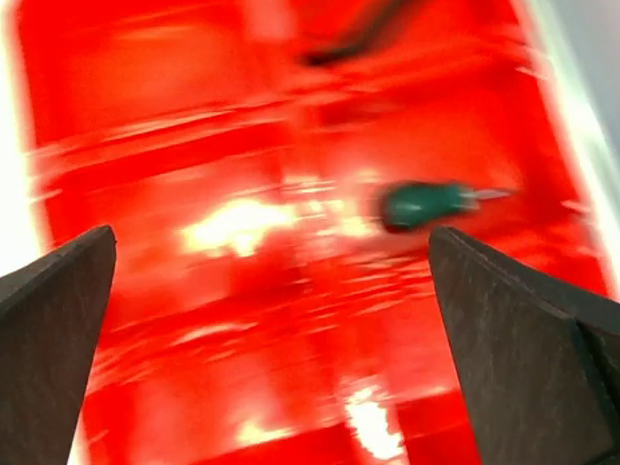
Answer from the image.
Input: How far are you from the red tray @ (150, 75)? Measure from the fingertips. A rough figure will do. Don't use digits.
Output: Twenty-five centimetres.
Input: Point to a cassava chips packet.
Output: Cassava chips packet not visible.
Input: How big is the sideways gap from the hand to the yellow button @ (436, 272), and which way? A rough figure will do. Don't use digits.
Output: No yellow button in view.
